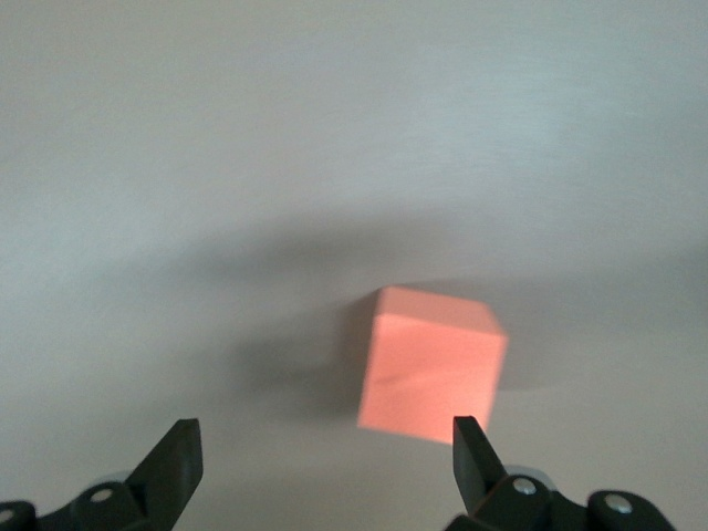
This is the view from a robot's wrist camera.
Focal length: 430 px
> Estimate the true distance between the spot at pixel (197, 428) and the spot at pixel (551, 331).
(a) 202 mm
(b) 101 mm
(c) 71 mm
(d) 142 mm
a
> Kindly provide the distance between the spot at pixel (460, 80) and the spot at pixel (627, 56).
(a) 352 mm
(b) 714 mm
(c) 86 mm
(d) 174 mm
c
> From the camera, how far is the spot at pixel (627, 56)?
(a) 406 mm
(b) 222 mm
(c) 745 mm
b
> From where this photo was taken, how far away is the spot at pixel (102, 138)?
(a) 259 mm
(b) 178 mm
a
